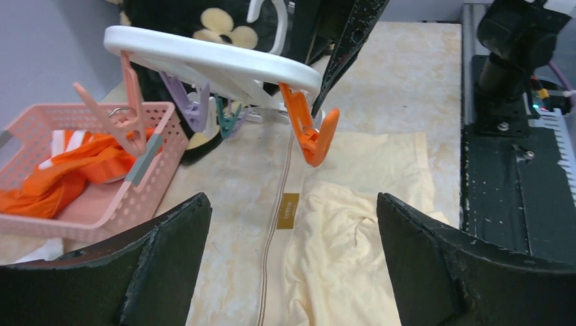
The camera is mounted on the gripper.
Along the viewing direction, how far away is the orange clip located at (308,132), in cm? Approximately 19.2 cm.
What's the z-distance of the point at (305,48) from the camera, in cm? I'd estimate 23.0 cm.
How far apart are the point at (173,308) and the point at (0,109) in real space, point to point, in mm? approx 633 mm
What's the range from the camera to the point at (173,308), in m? I'd say 0.104 m.
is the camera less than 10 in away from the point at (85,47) no
